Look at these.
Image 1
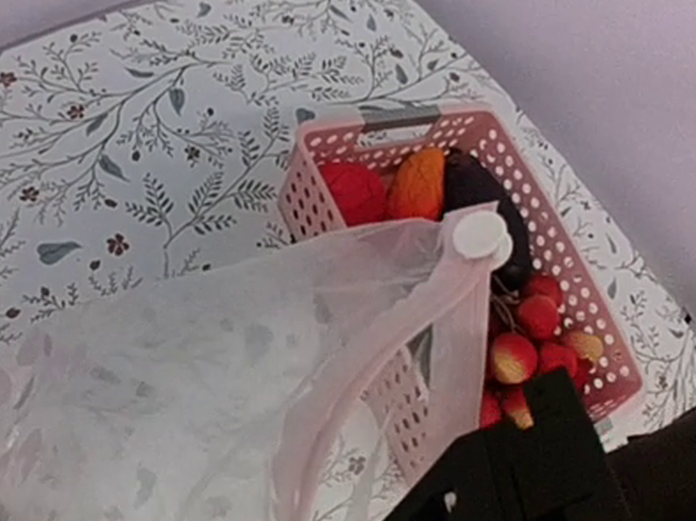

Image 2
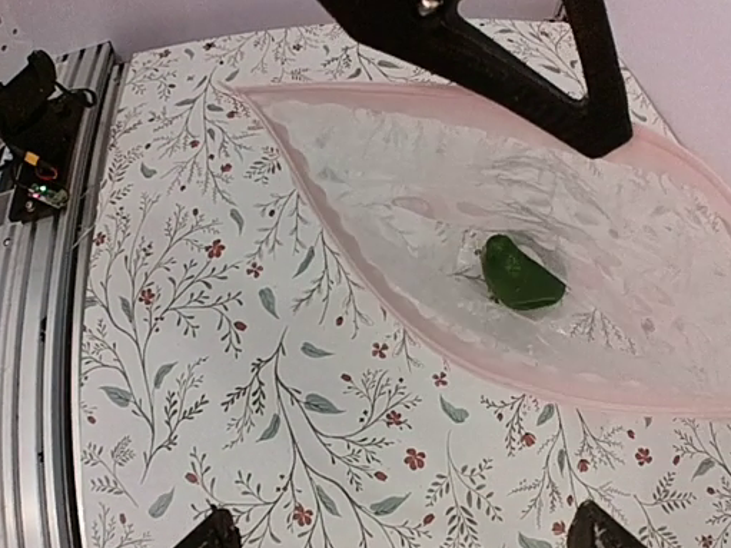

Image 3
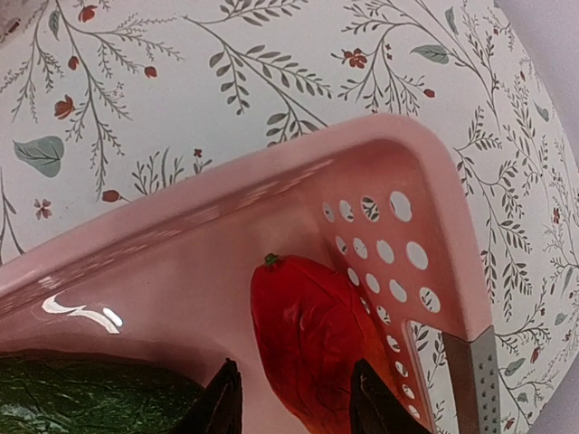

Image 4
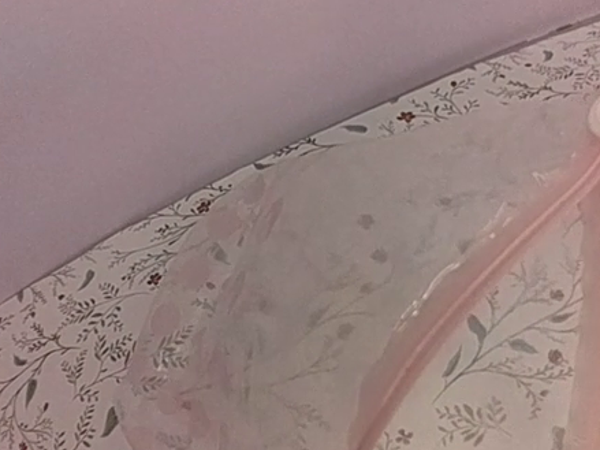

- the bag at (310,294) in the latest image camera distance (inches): 15.4
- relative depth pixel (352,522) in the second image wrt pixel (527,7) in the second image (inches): -14.4
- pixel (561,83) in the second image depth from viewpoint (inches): 22.6
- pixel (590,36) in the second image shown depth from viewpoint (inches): 4.0
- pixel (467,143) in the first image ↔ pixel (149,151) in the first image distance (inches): 11.3
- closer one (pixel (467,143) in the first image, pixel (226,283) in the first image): pixel (226,283) in the first image
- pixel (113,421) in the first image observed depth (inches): 14.2
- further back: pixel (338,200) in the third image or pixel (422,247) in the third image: pixel (338,200) in the third image
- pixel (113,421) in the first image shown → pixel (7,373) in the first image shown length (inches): 3.1
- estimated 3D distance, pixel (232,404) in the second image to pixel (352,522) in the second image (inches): 5.2
